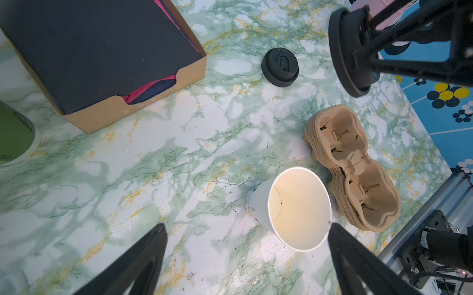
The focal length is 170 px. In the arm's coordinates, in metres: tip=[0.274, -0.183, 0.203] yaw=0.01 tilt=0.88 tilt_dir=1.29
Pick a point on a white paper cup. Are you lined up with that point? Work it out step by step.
White paper cup: pixel (289, 201)
Spot straight below the gripper: (205, 215)
Error right in the image ≈ 0.135 m
Error up in the image ≈ 0.020 m
Image right, in the arm's axes = (cos(yaw), sin(yaw)) = (cos(0.01), sin(0.01)) = (1.000, 0.010)
Image up, in the arm's axes = (-sin(yaw), cos(yaw)) = (-0.010, 1.000)
Move = error right * image right + error up * image up = 0.135 * (1.000, 0.010) + 0.020 * (-0.010, 1.000) = (0.135, 0.021) m
Target = tip + move = (0.274, -0.183) + (0.135, 0.021) = (0.409, -0.162) m
Distance to move = sqrt(0.135^2 + 0.021^2) = 0.137 m
Lined up (within 0.02 m)? 0.137 >= 0.02, so no
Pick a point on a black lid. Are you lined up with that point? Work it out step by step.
Black lid: pixel (279, 66)
Spot straight below the gripper: (205, 215)
Error right in the image ≈ 0.134 m
Error up in the image ≈ 0.281 m
Image right, in the arm's axes = (cos(yaw), sin(yaw)) = (cos(0.01), sin(0.01)) = (1.000, 0.010)
Image up, in the arm's axes = (-sin(yaw), cos(yaw)) = (-0.010, 1.000)
Move = error right * image right + error up * image up = 0.134 * (1.000, 0.010) + 0.281 * (-0.010, 1.000) = (0.131, 0.282) m
Target = tip + move = (0.274, -0.183) + (0.131, 0.282) = (0.405, 0.099) m
Distance to move = sqrt(0.131^2 + 0.282^2) = 0.311 m
Lined up (within 0.02 m)? 0.311 >= 0.02, so no
